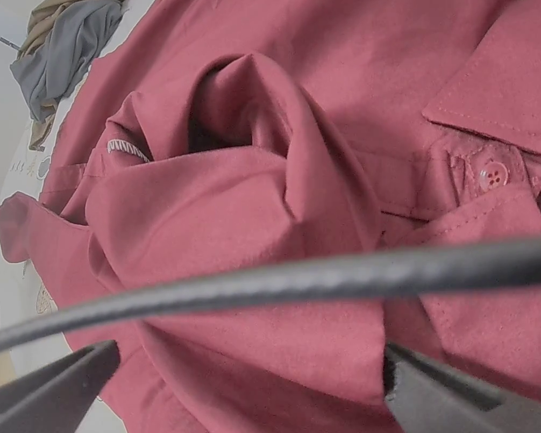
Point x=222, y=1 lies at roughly 216 millimetres from the camera.
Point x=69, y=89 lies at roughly 473 millimetres from the camera.
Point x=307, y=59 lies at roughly 123 millimetres from the camera.
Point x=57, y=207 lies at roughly 260 millimetres from the camera.
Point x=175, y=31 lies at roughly 241 millimetres from the camera.
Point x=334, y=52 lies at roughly 116 millimetres from the camera.
